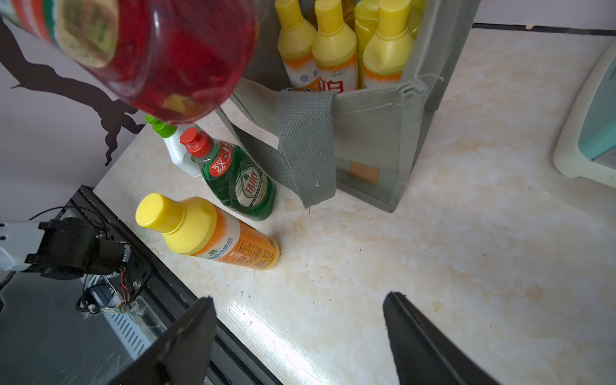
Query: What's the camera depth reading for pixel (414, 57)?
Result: ~13.2cm
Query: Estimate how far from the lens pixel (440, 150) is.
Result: ~37.1cm
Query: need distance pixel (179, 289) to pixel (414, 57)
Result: ~48.3cm
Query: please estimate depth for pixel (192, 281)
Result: ~40.7cm
